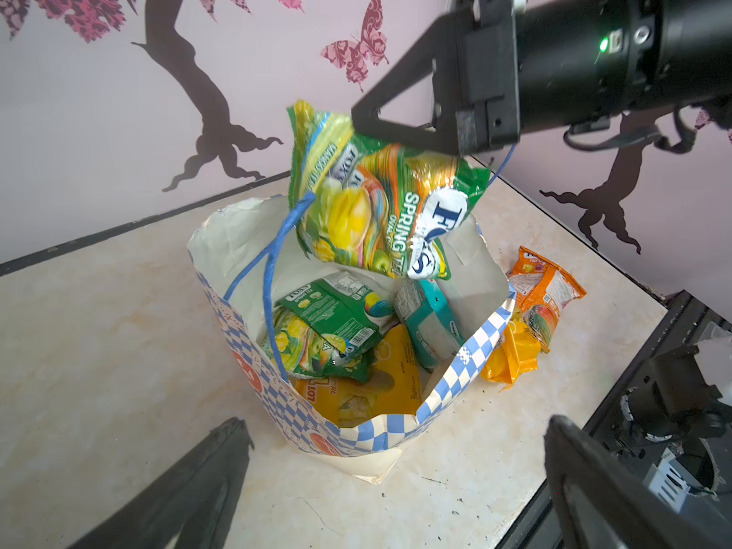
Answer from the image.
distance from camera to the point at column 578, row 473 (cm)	8
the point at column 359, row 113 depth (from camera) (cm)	20
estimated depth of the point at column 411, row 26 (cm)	70
